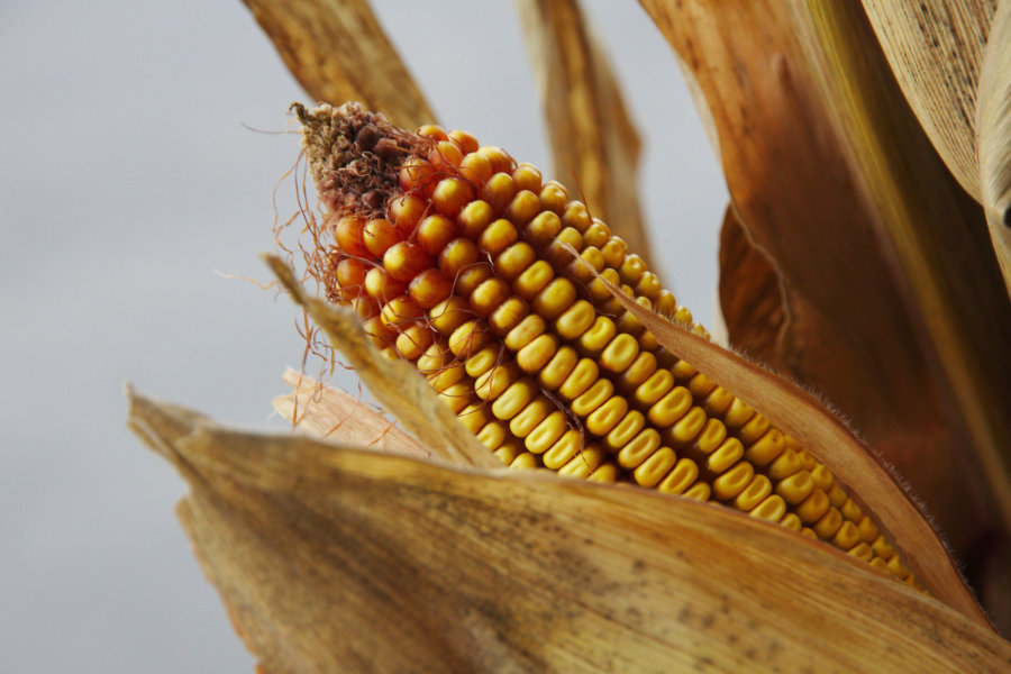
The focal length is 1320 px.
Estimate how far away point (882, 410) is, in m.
0.286
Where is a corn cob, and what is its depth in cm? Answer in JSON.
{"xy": [545, 328], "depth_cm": 22.2}
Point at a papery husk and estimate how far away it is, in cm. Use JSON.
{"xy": [827, 451], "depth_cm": 21.6}
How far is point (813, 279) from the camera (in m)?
0.276
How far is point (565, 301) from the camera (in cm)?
22.1
